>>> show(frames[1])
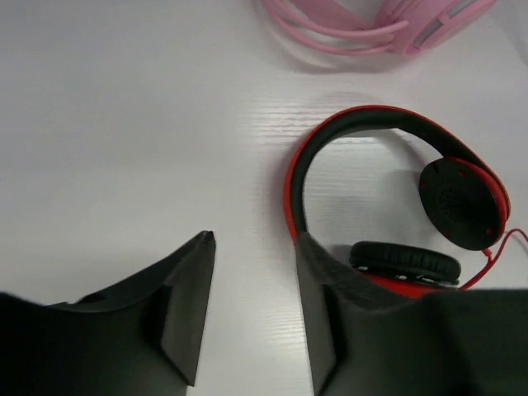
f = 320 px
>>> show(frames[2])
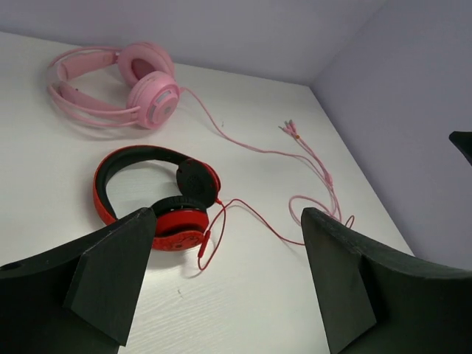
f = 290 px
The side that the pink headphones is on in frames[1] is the right.
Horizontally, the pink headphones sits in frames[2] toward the left.
